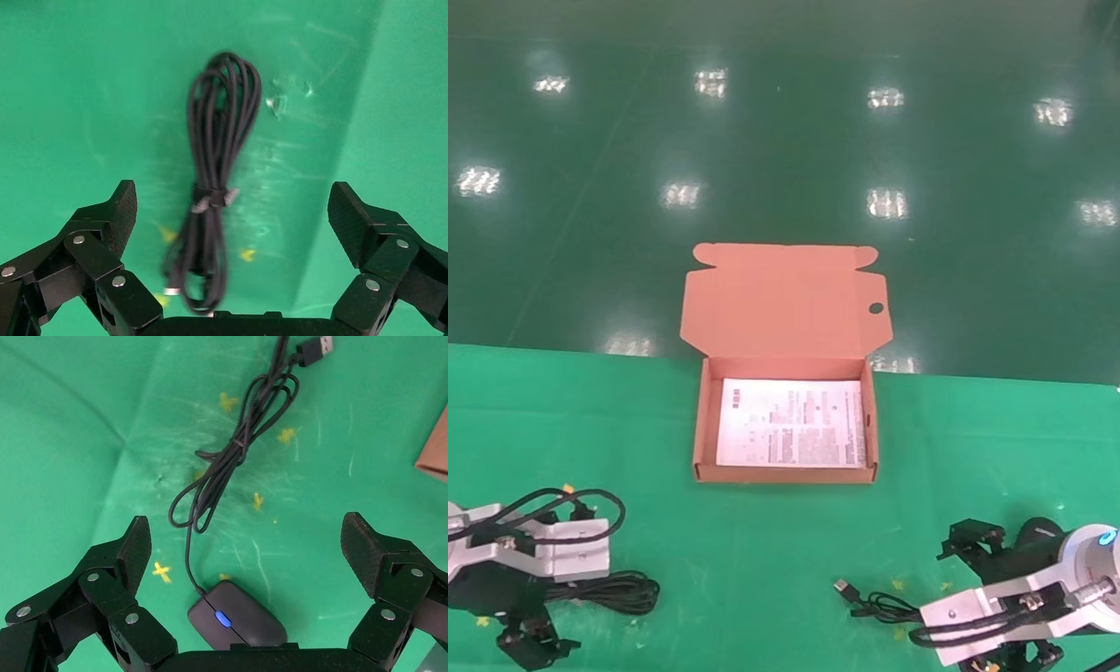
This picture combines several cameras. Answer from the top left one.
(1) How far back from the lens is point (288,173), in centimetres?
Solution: About 22.8 centimetres.
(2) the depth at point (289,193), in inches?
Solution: About 9.1 inches.
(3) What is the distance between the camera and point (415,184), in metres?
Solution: About 0.225 metres.
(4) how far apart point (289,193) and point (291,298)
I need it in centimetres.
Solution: About 9.1 centimetres.
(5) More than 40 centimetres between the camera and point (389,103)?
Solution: No.
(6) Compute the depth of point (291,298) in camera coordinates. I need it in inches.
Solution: About 9.9 inches.
